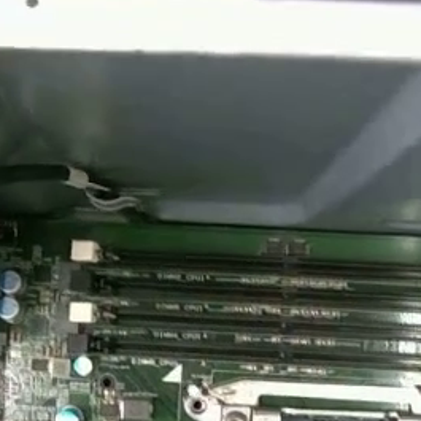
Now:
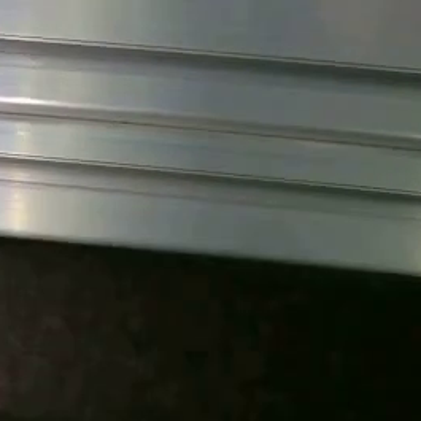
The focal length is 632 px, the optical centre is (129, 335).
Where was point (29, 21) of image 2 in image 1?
out of view
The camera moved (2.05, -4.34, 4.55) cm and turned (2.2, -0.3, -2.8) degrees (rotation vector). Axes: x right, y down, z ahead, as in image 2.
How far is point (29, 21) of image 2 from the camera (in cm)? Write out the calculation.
Match in image 1: out of view, so can't triangulate
Depth by eye: about 19.6 cm
